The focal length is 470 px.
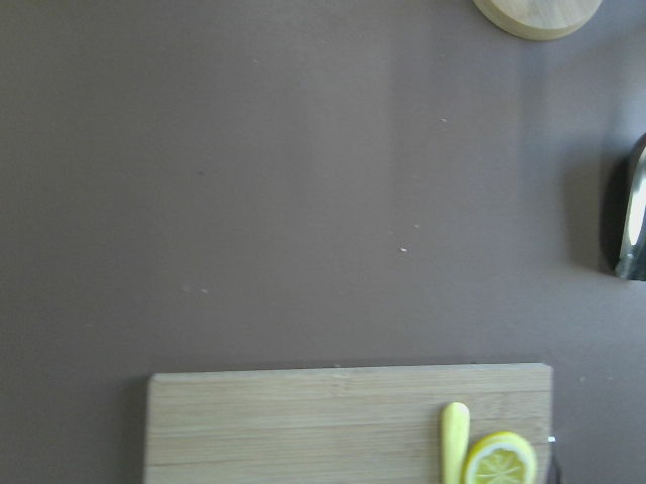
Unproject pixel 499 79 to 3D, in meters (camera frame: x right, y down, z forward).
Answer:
(0.158, -0.146, 0.421)

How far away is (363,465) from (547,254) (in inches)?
9.59

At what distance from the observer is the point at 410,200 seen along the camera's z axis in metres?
0.40

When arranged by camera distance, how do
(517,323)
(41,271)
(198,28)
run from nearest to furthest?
(41,271)
(198,28)
(517,323)

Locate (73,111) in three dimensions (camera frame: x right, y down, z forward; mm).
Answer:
(-192, -99, 357)

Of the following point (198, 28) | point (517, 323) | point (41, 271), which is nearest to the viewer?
point (41, 271)

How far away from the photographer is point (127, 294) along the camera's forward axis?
36.0cm

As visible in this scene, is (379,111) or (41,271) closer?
(41,271)

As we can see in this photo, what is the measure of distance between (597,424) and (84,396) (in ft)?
1.44

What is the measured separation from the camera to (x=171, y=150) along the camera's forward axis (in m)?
0.37

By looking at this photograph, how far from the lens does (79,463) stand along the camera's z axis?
349mm

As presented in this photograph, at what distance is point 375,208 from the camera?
15.62 inches

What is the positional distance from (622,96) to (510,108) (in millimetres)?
118

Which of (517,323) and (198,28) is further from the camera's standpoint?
(517,323)

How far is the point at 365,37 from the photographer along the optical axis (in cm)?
40.0

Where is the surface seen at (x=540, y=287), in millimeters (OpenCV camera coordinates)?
(195, 43, 420)

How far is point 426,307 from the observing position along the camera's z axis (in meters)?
0.40

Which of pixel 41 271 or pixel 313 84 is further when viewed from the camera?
pixel 313 84

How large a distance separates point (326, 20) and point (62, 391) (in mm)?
362

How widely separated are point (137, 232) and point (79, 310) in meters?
0.07

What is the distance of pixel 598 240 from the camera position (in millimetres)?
431

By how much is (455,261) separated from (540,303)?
8.9 cm

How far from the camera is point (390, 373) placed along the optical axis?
14.84 inches
